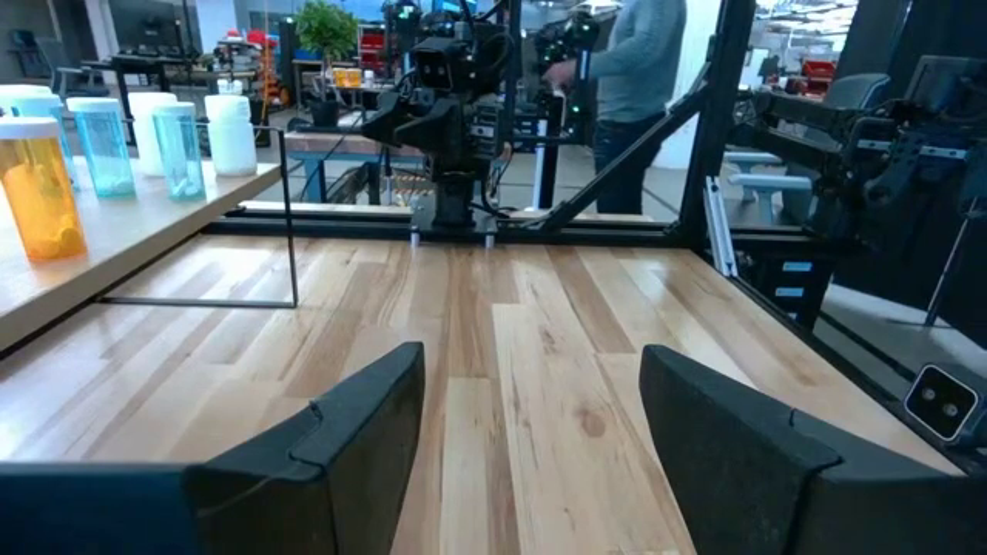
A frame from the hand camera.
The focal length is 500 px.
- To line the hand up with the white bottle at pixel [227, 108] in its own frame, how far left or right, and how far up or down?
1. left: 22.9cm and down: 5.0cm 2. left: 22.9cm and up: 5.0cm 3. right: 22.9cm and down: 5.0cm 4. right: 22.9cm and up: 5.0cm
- 2.
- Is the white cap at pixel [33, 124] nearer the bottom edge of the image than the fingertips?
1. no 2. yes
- 1.
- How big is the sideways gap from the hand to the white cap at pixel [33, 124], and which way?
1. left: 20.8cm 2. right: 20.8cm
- 1.
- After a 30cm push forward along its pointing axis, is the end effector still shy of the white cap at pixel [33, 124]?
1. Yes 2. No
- 2.
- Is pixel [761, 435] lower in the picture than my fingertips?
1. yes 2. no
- 1.
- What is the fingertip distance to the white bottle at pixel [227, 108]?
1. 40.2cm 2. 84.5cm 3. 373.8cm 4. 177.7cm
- 1.
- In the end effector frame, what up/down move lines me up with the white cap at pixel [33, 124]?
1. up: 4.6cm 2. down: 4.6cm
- 1.
